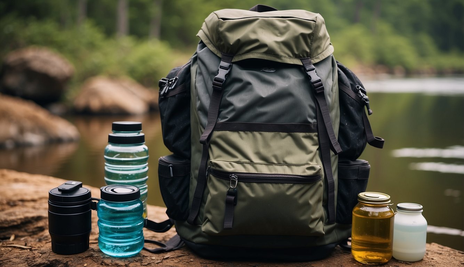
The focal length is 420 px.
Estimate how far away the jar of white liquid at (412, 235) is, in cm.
195.0
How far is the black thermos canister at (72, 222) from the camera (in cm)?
194.2
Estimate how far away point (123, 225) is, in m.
2.010
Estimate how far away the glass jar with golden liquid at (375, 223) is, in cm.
192.8
